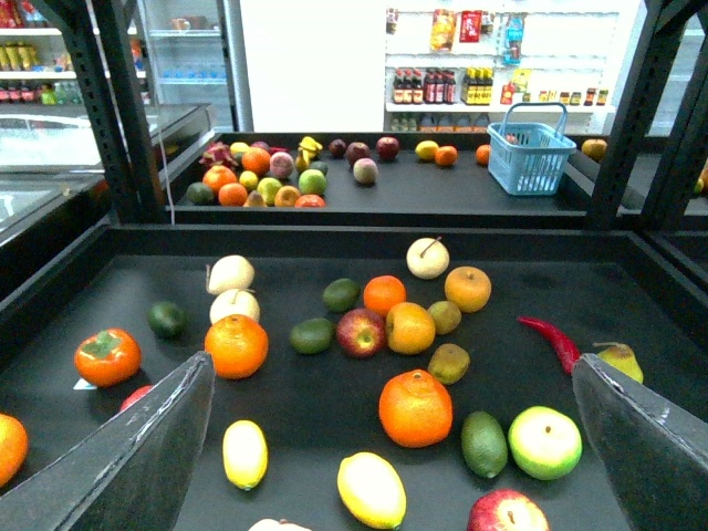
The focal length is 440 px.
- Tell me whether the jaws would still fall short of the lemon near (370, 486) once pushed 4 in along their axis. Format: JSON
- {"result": true}
